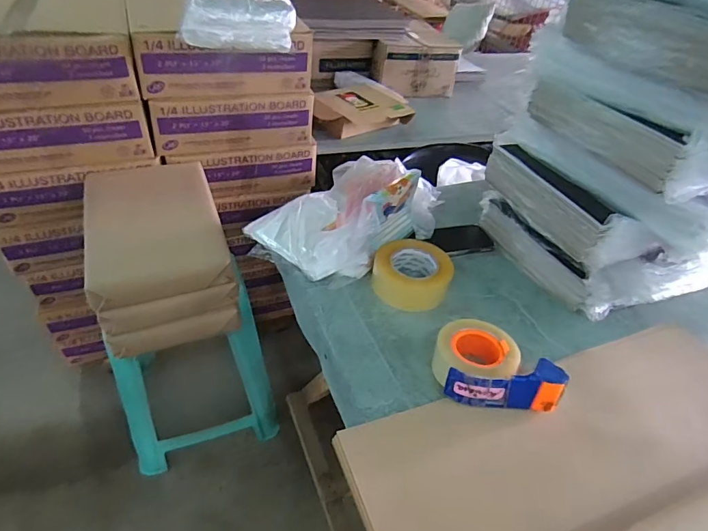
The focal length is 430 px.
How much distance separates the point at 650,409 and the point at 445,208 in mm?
551

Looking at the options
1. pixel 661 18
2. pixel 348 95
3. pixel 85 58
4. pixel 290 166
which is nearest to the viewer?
pixel 661 18

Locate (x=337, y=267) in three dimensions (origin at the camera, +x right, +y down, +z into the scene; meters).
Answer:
(-0.029, 0.005, 0.740)

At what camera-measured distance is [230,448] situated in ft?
4.307

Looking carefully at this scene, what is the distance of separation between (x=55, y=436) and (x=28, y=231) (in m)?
0.769

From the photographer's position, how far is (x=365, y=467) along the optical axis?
0.578m

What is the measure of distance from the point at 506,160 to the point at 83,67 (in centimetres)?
90.1

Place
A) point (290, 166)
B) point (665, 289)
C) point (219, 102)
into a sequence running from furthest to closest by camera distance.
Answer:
1. point (290, 166)
2. point (219, 102)
3. point (665, 289)

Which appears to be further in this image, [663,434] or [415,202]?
[415,202]

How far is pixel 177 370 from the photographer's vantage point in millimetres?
1199

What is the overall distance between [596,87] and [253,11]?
27.79 inches

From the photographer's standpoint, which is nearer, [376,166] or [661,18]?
[661,18]

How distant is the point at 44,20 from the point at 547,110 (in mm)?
1022

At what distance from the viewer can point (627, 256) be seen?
0.659 m

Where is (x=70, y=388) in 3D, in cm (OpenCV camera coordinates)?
(-99.4, 43.0, 147.0)

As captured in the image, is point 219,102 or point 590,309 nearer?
point 590,309

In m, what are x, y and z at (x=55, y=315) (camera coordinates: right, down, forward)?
(-0.888, 0.150, 1.252)

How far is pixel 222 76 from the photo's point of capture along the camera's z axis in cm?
105.0

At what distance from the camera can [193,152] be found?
3.657 feet

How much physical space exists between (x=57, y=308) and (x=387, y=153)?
1.178m

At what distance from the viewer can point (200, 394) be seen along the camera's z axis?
4.056 ft

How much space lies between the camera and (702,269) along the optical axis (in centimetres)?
69.8

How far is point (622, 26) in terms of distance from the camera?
58.3cm
